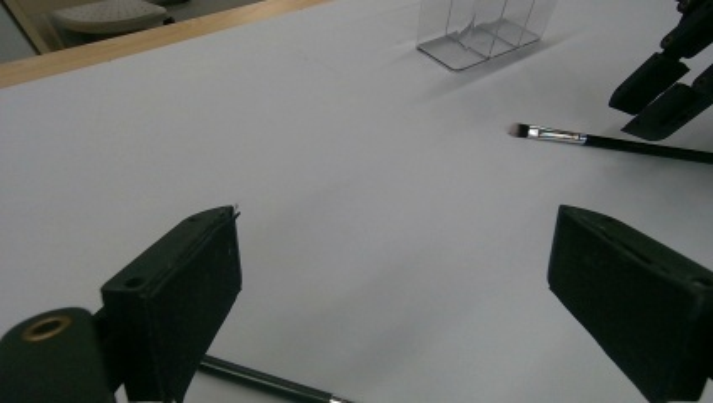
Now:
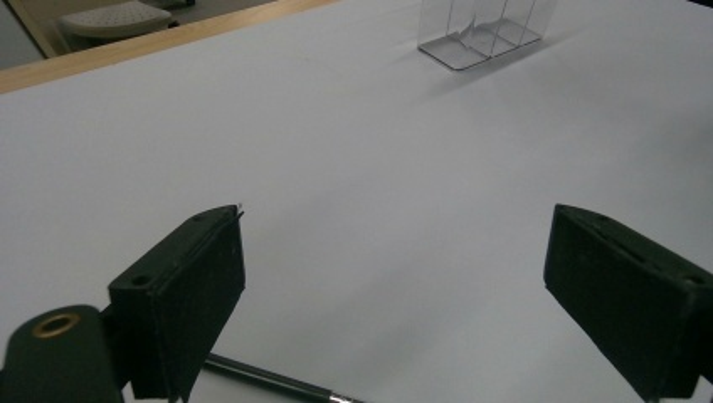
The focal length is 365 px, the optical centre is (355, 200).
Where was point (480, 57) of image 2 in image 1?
[479, 58]
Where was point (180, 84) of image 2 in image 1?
[177, 82]
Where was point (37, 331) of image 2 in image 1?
on the gripper
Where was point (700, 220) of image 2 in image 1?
[698, 223]
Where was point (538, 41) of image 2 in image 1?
[537, 42]
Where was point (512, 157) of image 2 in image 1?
[511, 158]
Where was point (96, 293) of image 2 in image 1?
[91, 294]
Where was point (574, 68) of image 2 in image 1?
[572, 69]
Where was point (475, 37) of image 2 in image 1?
[474, 38]
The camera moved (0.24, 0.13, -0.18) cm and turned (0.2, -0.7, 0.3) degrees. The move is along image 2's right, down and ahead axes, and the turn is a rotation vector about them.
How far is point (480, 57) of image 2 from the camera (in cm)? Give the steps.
In image 1: (479, 58)
Lens distortion: small
With the camera's turn undone = (479, 58) rotated by (-0.2, 0.7, -0.3) degrees = (483, 58)
Disparity in x = 483 − 480 = 3 px, too small to triangulate
Depth ≈ 33.4 cm
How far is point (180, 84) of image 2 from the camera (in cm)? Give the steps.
In image 1: (177, 82)
Lens distortion: small
With the camera's turn undone = (177, 82) rotated by (-0.2, 0.7, -0.3) degrees = (182, 85)
Disparity in x = 182 − 180 = 2 px, too small to triangulate
Depth ≈ 31.5 cm
